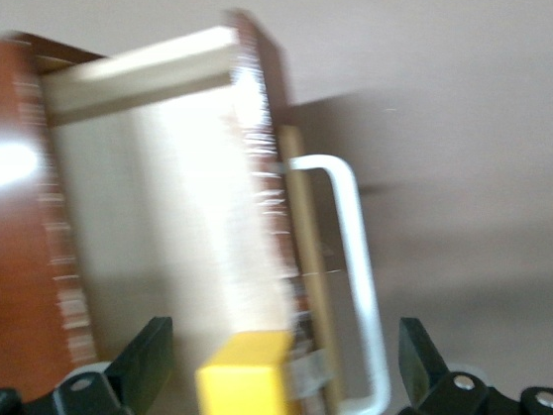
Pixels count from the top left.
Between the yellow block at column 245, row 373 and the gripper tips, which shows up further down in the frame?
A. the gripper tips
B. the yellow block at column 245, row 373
B
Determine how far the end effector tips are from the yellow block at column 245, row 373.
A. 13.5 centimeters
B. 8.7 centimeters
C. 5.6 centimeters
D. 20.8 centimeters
B
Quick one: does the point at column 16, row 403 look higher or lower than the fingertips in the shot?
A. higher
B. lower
B
